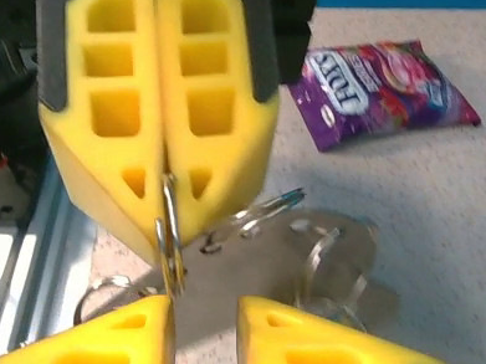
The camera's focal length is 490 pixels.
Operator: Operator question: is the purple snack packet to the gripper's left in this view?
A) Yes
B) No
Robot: B
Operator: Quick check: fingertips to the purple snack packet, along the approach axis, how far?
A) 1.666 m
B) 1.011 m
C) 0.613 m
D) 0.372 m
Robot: D
